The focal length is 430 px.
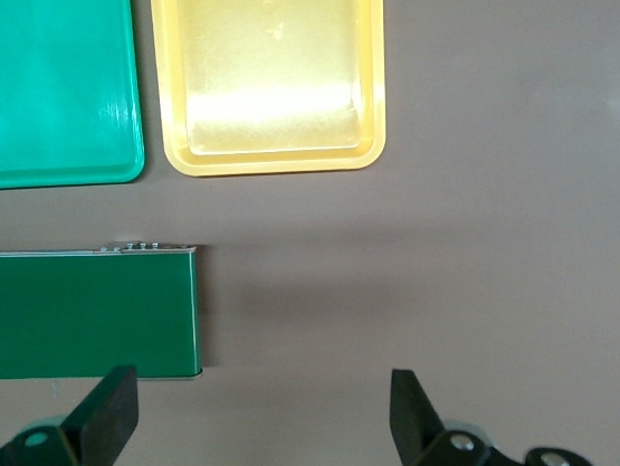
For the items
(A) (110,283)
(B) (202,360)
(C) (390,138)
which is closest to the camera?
(A) (110,283)

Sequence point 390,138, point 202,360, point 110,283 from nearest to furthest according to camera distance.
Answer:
point 110,283 → point 390,138 → point 202,360

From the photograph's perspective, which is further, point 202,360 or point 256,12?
point 202,360

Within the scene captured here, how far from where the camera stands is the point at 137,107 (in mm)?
509

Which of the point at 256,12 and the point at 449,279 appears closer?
the point at 256,12

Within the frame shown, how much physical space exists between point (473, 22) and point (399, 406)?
519 millimetres

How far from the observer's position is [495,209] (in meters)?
0.558

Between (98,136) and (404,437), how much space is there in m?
0.521

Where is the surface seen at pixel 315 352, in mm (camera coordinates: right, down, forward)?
(7, 159, 581)

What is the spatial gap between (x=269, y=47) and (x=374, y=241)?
0.898 feet

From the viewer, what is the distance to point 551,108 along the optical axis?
54.0cm

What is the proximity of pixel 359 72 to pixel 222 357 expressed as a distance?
0.406 meters

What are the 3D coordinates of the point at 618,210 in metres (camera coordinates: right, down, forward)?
(0.398, -0.029, 0.565)

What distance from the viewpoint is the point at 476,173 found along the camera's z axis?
1.804 feet

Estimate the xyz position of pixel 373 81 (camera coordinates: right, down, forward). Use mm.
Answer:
(75, -179, 506)

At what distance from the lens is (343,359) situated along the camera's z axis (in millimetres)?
584

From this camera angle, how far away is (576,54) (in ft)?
1.738

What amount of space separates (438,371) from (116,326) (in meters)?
0.417

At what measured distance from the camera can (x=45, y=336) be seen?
0.494 meters

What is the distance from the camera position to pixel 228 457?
602 mm

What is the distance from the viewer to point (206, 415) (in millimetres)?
591

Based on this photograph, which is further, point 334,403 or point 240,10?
point 334,403
